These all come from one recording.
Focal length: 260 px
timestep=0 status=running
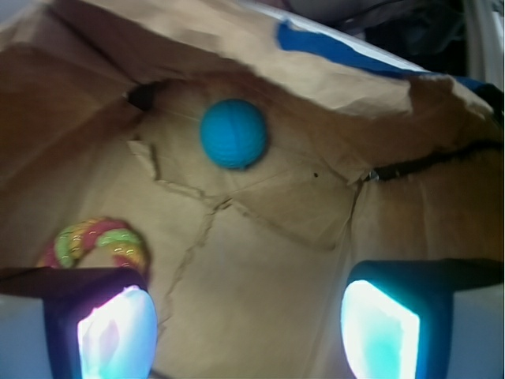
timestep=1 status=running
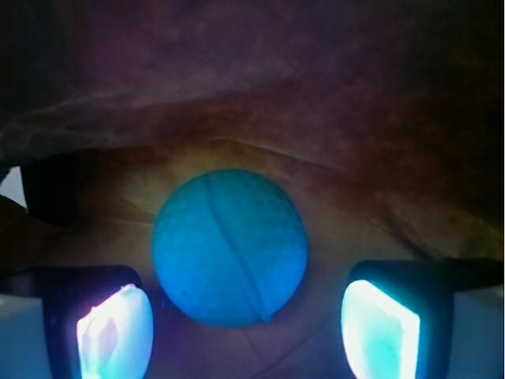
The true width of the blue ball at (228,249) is 3.8 centimetres.
